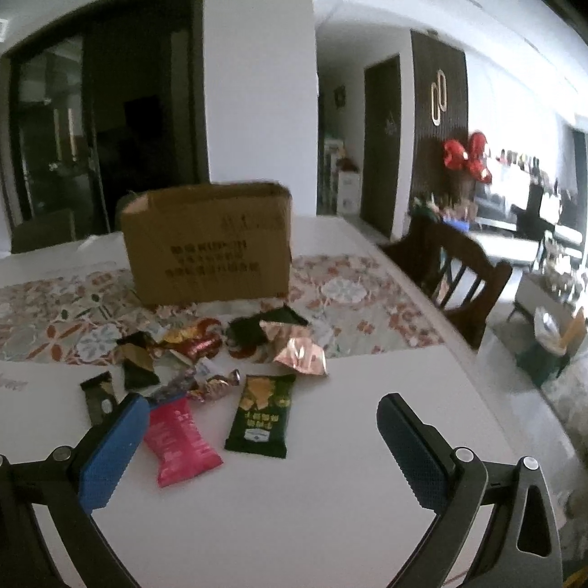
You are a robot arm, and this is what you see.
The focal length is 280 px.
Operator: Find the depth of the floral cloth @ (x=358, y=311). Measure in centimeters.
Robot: 38.1cm
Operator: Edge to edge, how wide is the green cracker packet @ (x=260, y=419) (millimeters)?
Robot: 45mm
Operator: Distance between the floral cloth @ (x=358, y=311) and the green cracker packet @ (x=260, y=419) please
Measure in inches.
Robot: 8.9in
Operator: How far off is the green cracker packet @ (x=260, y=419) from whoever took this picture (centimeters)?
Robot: 23.0cm
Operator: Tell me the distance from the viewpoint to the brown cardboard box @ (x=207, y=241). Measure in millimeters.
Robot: 353mm
